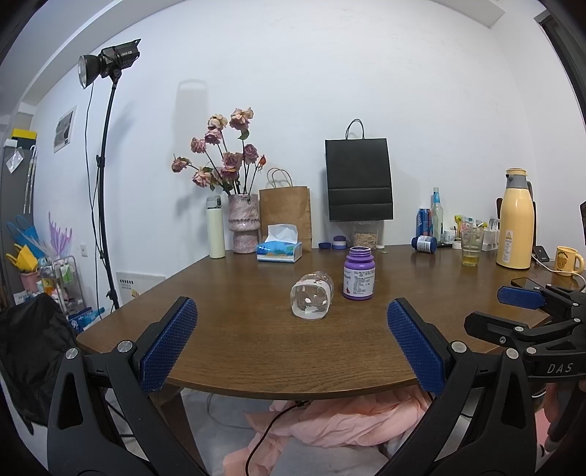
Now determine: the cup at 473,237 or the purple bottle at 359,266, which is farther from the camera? The cup
